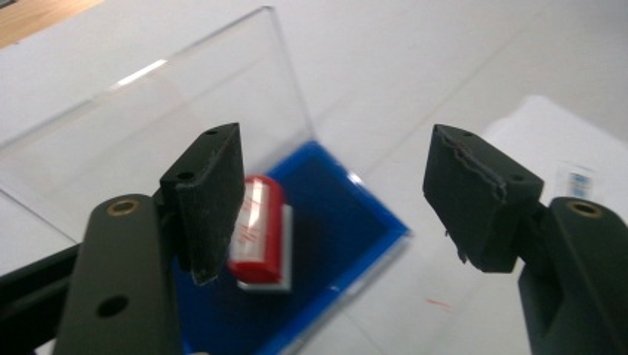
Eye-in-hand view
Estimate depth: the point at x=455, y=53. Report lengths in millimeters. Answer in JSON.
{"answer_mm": 264}
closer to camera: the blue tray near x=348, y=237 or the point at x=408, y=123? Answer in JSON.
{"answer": "blue tray near x=348, y=237"}
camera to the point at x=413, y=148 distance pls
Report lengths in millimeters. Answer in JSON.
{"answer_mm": 222}
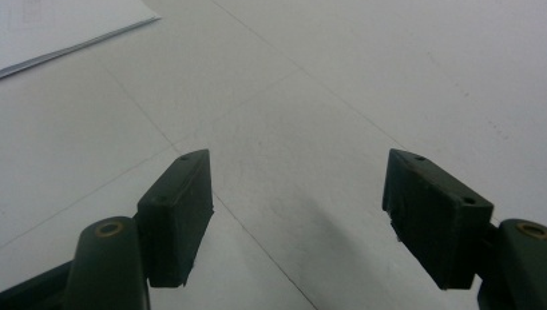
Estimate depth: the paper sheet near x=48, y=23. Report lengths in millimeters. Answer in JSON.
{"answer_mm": 173}
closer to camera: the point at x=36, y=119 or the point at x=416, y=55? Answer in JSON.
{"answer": "point at x=36, y=119"}
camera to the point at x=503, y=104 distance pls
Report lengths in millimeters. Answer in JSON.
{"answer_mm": 186}
